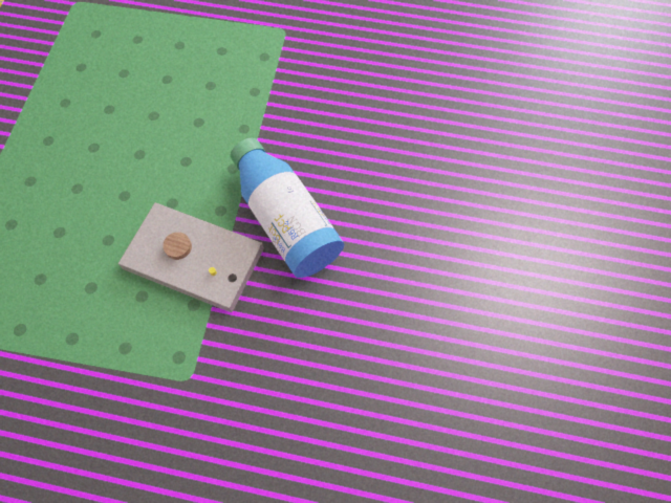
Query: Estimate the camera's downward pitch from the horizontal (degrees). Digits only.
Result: 66
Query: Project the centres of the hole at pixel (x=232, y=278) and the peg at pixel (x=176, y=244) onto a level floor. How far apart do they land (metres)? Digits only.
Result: 0.06
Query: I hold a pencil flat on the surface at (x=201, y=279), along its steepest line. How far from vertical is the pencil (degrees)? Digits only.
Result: 90
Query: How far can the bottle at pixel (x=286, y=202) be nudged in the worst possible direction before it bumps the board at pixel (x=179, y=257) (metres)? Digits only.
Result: 0.01
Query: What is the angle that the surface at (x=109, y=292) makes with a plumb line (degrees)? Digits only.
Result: 90
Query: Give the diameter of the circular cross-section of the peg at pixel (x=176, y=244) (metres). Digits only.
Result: 0.02
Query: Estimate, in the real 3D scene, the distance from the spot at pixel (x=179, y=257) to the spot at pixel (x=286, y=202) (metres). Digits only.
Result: 0.11
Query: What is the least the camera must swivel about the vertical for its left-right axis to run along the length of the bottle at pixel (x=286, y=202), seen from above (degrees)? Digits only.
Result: 57
